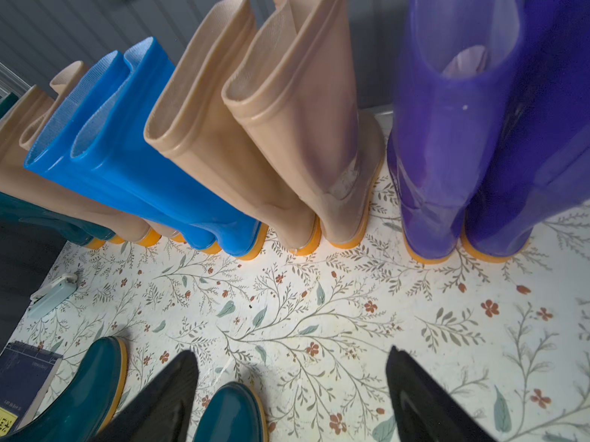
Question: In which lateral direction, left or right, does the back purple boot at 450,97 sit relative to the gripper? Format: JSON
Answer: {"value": "right"}

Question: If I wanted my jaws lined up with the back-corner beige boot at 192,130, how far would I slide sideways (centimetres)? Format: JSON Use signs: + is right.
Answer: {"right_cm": -7.5}

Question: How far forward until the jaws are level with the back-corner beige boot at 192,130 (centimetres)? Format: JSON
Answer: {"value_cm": 12.5}

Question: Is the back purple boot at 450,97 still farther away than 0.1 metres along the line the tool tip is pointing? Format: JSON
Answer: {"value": false}

